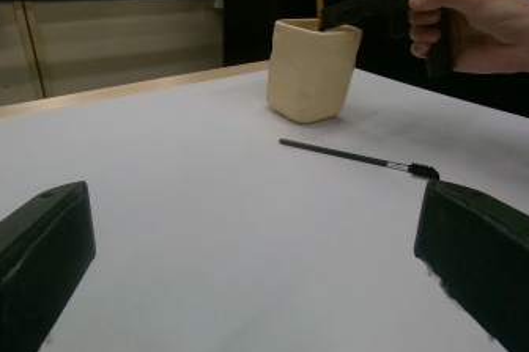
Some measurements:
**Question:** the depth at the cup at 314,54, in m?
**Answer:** Roughly 0.373 meters from the viewpoint.

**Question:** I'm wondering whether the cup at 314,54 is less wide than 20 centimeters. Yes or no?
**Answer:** Yes

